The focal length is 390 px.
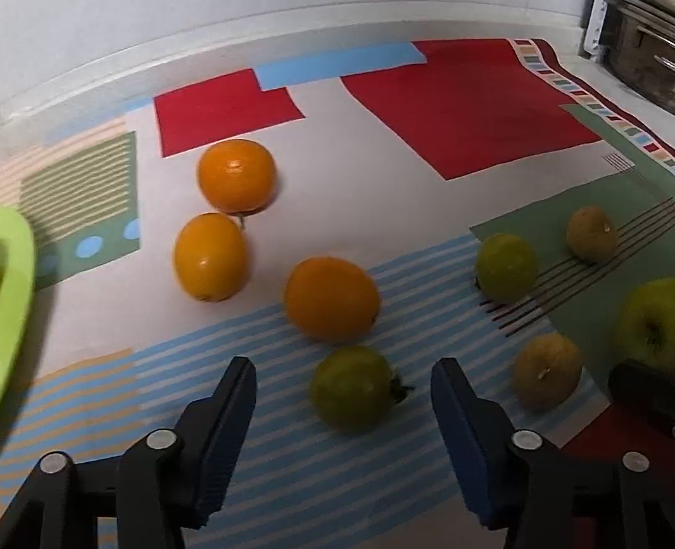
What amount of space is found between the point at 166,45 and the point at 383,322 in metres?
0.283

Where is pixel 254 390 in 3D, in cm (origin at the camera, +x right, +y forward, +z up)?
(-2.4, 10.9, -3.4)

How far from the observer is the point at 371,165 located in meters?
0.220

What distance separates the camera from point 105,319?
5.99 inches

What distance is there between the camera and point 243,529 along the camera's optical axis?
0.102 meters

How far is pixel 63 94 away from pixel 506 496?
1.226 ft

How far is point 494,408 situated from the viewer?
87 millimetres

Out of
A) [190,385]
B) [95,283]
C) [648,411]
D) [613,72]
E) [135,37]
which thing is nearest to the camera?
[648,411]

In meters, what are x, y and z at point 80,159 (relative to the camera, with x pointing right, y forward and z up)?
(-0.190, 0.233, 0.084)

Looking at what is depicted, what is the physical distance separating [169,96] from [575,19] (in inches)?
21.37

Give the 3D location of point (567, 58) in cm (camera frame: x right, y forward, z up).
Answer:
(30.5, 39.2, 28.6)

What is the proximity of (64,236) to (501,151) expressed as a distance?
27.9 cm

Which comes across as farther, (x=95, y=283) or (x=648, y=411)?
(x=95, y=283)

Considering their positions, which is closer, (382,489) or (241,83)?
(382,489)

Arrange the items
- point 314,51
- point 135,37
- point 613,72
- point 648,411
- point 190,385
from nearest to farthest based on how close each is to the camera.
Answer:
1. point 648,411
2. point 190,385
3. point 135,37
4. point 314,51
5. point 613,72

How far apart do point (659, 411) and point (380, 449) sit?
3.73 inches

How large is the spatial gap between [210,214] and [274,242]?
36mm

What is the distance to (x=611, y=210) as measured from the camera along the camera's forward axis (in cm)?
19.7

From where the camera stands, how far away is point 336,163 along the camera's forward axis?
0.728ft

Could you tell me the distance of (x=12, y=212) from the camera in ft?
0.578

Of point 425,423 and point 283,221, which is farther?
point 283,221

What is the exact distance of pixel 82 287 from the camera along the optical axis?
164 millimetres

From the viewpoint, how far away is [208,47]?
0.271 metres
